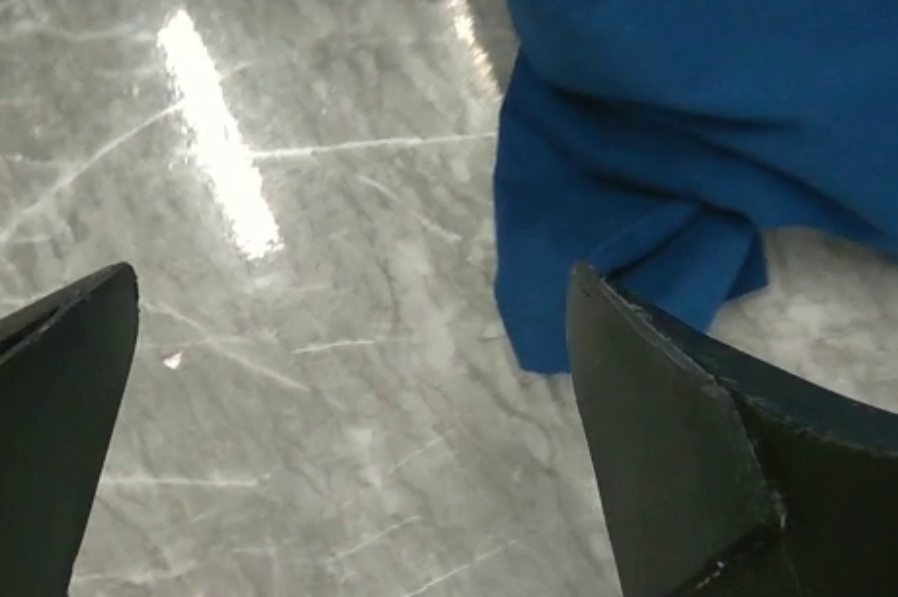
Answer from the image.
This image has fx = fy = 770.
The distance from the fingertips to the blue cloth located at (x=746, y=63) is 0.140 m.
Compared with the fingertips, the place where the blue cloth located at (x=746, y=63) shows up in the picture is higher.
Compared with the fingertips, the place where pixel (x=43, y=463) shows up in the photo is lower.
